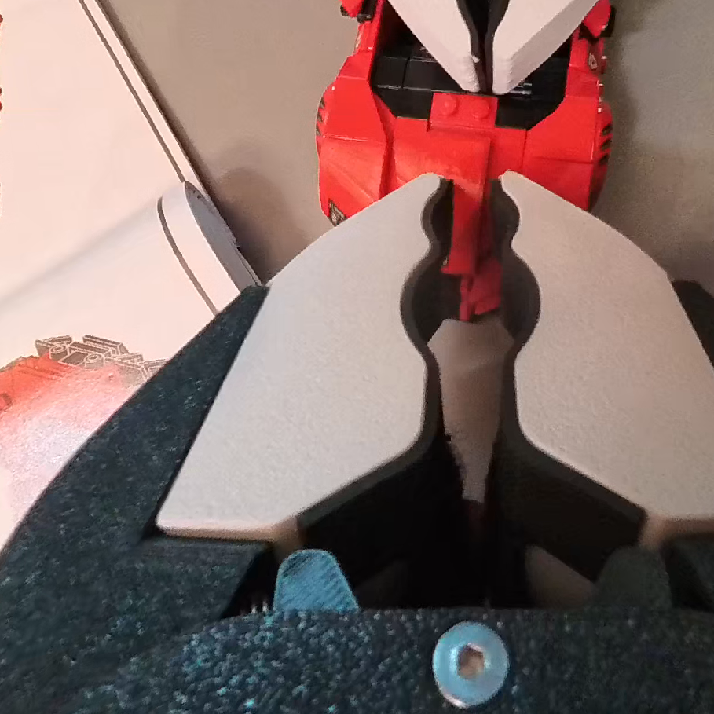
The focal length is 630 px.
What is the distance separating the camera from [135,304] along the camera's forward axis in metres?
0.164

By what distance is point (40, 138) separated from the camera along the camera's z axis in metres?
0.198

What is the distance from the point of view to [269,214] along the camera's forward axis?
18.0cm

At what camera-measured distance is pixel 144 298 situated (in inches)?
6.42

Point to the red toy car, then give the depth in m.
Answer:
(457, 139), 0.141 m

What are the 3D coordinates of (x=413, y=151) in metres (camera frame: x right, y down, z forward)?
(0.014, -0.050, 0.144)

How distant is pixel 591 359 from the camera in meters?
0.080

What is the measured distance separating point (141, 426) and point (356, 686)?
0.041m

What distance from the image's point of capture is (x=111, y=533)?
7.4 centimetres

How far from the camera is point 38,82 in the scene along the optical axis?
0.200 m

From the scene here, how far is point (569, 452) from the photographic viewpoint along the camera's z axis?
7.1 centimetres

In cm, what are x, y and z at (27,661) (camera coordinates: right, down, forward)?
(-2.6, 2.4, 6.7)
